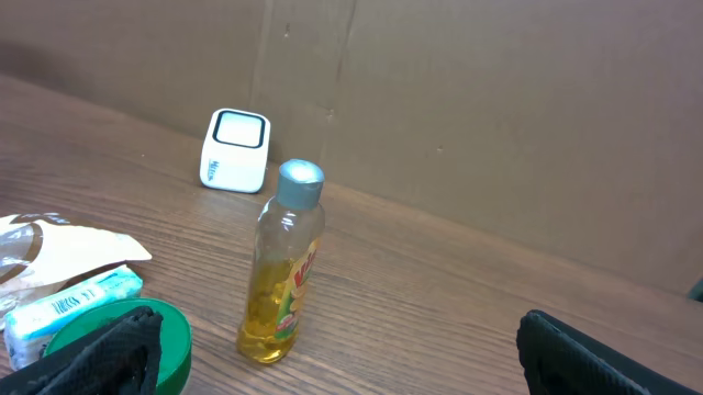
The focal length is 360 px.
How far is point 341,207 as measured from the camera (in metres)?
0.566

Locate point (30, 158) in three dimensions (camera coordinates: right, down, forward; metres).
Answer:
(-0.421, -0.049, 0.467)

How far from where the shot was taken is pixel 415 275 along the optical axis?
0.450m

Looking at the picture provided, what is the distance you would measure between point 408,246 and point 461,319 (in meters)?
0.139

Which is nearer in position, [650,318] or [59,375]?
[59,375]

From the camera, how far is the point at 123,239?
326 millimetres

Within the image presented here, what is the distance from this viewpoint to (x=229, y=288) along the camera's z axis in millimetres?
351

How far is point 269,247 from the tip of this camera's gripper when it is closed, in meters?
0.157

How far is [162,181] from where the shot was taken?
501mm

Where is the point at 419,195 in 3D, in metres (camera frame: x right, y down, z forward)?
(0.125, 0.000, 0.631)

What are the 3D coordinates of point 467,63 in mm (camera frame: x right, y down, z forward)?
(180, -201, 536)

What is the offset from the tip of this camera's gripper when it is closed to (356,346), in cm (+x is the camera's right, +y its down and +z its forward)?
(0.8, 10.3, 23.1)

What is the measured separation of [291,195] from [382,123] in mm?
394

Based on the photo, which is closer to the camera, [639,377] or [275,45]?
[639,377]

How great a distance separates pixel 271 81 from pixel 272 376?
0.483m

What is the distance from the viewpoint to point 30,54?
70.3 cm

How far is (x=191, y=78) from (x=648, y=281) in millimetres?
871

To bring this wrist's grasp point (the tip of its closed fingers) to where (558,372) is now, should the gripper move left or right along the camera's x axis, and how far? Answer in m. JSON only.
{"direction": "right", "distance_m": 0.047}

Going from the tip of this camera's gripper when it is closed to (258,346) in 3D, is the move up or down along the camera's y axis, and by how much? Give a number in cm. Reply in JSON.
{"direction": "down", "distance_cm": 8.3}

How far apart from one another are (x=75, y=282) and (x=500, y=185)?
0.571 meters

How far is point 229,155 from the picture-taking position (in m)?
0.501

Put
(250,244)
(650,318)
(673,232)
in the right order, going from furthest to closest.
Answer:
(673,232) > (650,318) > (250,244)

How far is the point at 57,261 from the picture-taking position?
0.899 ft

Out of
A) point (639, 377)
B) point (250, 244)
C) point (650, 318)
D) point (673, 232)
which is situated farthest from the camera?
point (673, 232)

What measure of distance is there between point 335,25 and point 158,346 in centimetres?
55.6

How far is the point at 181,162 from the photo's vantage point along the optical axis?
0.564m

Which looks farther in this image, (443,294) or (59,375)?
(443,294)
